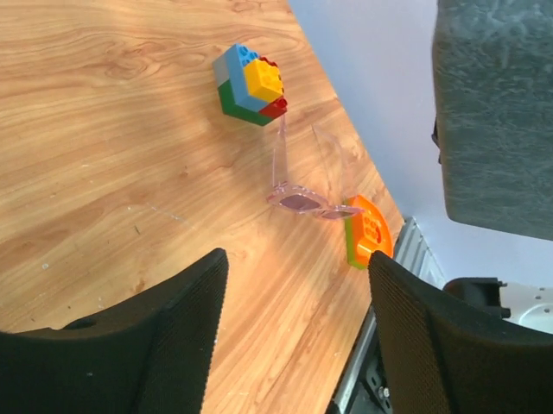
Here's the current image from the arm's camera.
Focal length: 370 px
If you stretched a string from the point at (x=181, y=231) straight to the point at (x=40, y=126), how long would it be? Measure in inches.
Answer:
Around 4.7in
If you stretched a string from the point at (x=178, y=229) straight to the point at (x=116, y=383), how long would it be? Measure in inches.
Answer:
Around 9.7in
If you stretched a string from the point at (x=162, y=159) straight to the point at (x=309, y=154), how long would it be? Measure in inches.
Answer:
Around 9.4in
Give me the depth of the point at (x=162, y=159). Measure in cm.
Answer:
Around 31.5cm
